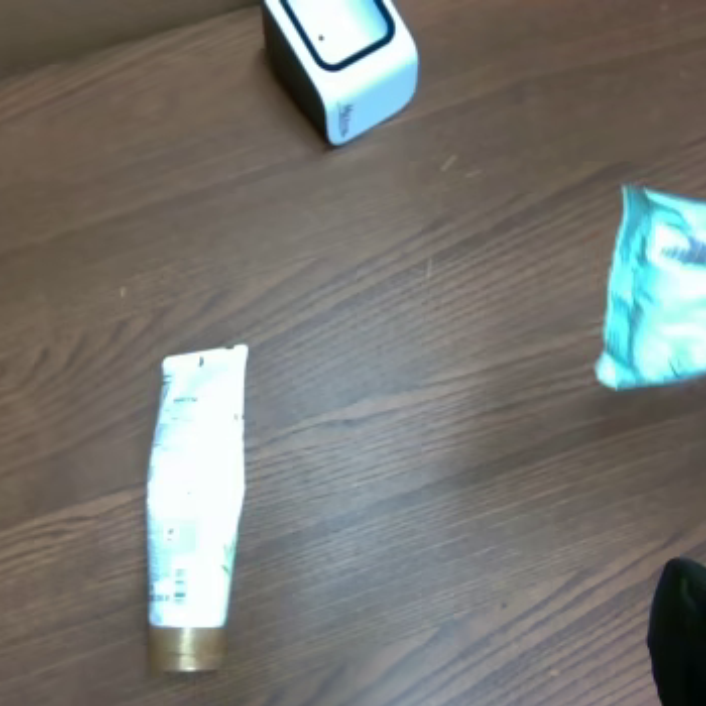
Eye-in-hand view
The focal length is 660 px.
Prompt: To grab the white tube, should the gripper move toward the right or left side of the image?
Response: Left.

Prompt: If the white tube were pushed to the right in the image, would it end up nearer the photo's centre?
Response: Yes.

